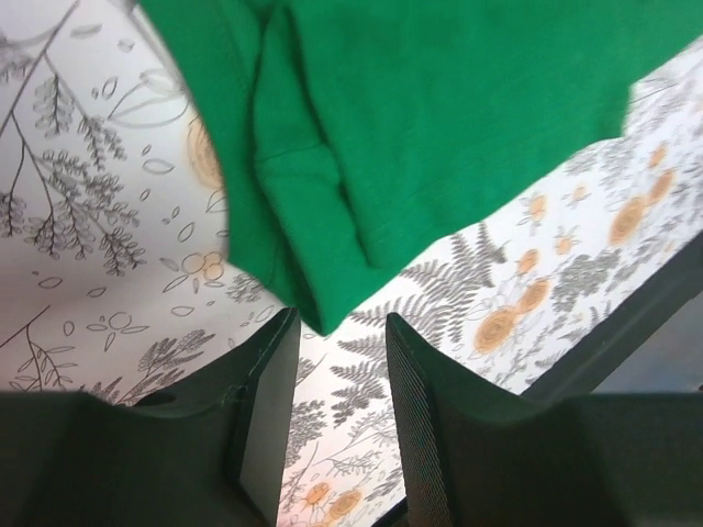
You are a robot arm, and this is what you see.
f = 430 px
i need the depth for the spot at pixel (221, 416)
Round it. 6 cm
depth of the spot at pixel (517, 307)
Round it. 32 cm
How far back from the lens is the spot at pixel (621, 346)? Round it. 47 cm
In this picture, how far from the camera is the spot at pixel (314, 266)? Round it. 19 cm
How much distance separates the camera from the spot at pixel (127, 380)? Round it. 19 cm
